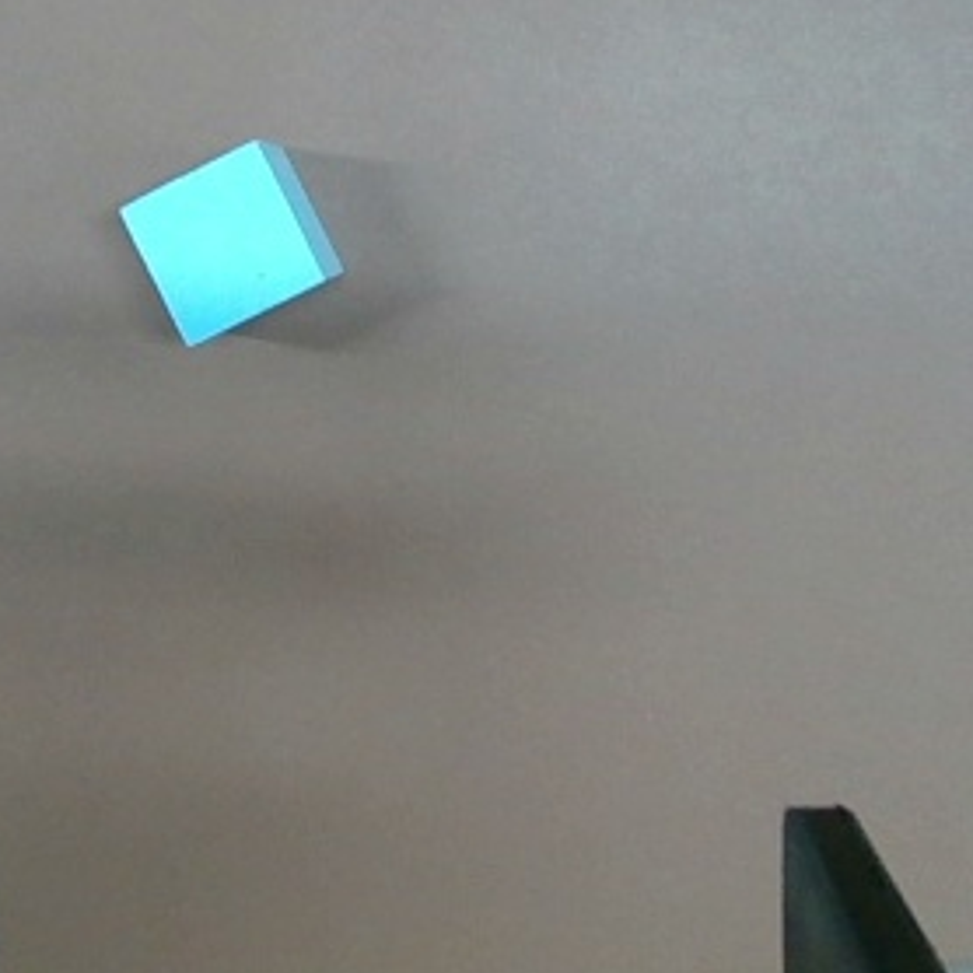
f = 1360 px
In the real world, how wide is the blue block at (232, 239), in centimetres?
6.6 centimetres
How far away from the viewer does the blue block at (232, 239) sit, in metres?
0.508 metres
